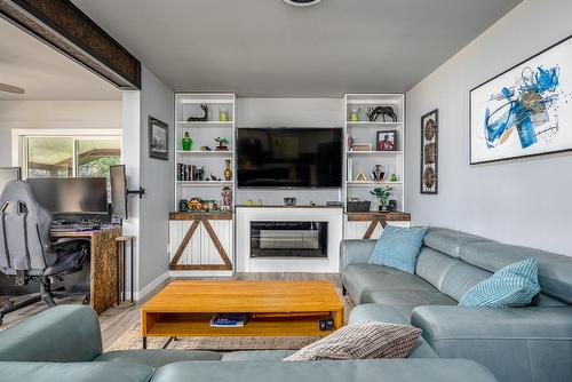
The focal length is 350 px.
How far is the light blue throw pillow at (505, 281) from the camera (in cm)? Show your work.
Edges: (458, 304), (538, 278)
True size: about 40.8 cm
Size in the image = sqrt((538 - 458)^2 + (304 - 278)^2) = 84 px
Distance = focal length * true size / size in the image = 350 * 40.8 / 84 = 170.0 cm
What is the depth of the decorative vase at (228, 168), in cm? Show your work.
Edges: (228, 159), (228, 181)
True size: about 31.2 cm
Size in the image = 181 - 159 = 22 px
Distance = focal length * true size / size in the image = 350 * 31.2 / 22 = 496.4 cm
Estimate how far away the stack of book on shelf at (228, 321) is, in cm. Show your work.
Edges: (210, 320), (246, 320)
True size: about 24.1 cm
Size in the image = 246 - 210 = 36 px
Distance = focal length * true size / size in the image = 350 * 24.1 / 36 = 234.3 cm
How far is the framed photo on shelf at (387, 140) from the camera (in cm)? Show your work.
Edges: (376, 140), (397, 140)
True size: about 30.1 cm
Size in the image = 397 - 376 = 21 px
Distance = focal length * true size / size in the image = 350 * 30.1 / 21 = 501.7 cm
